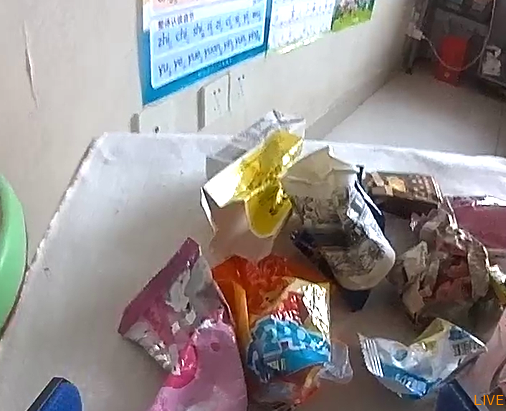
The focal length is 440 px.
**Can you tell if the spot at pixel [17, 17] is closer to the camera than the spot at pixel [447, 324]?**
no

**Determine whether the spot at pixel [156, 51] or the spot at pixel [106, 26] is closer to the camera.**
spot at pixel [106, 26]

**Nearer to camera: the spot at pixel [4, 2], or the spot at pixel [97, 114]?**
spot at pixel [4, 2]

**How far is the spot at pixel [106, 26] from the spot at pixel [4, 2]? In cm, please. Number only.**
16.9

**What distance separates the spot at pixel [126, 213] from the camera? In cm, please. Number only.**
37.0

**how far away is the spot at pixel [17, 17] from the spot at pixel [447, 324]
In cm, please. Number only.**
52.1

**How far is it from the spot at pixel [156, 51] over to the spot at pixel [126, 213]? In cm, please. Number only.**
38.3

